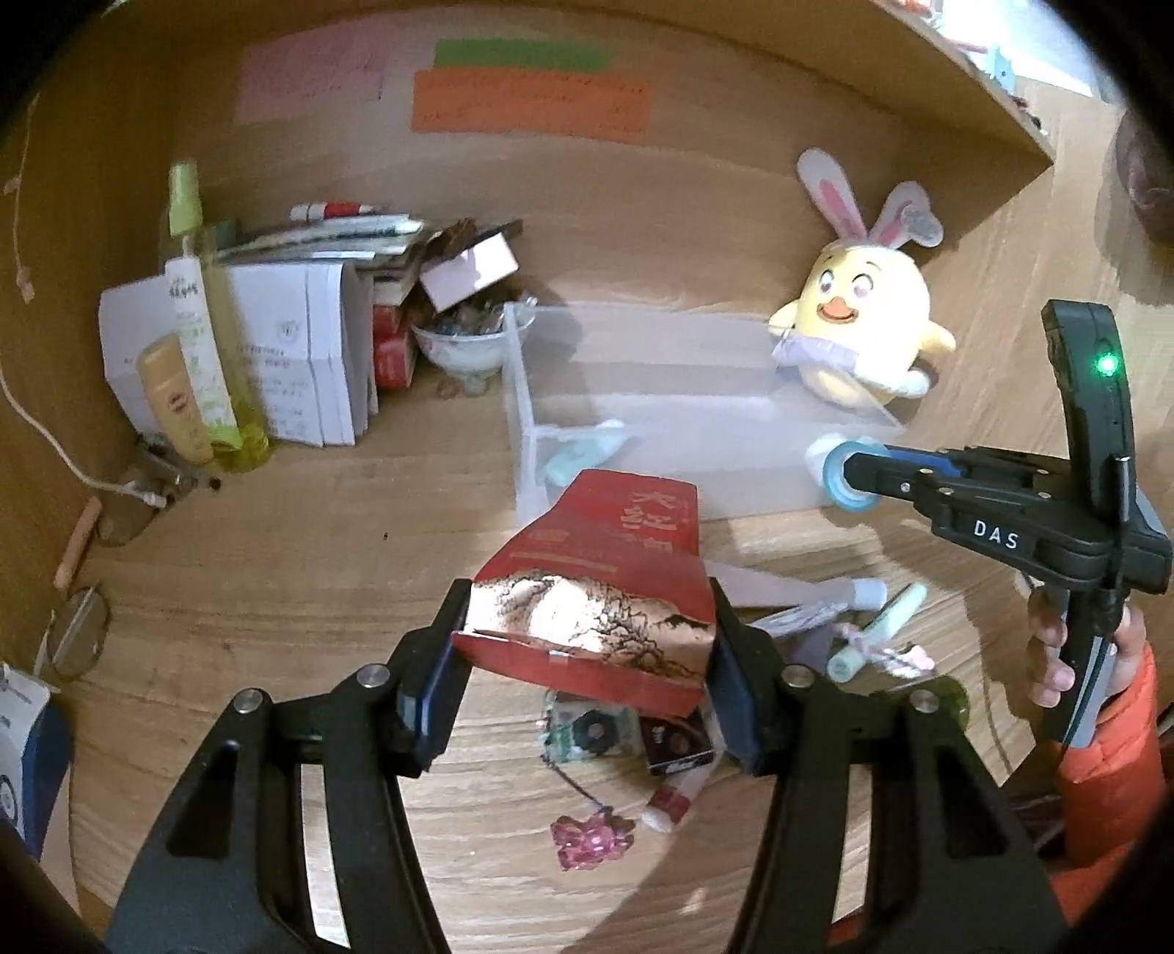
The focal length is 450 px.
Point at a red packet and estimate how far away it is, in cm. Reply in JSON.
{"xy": [596, 604], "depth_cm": 8.8}
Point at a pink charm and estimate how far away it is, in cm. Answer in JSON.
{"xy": [601, 839], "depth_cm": 13.1}
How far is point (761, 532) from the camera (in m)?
0.275
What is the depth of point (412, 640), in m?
0.086
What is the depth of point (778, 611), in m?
0.221
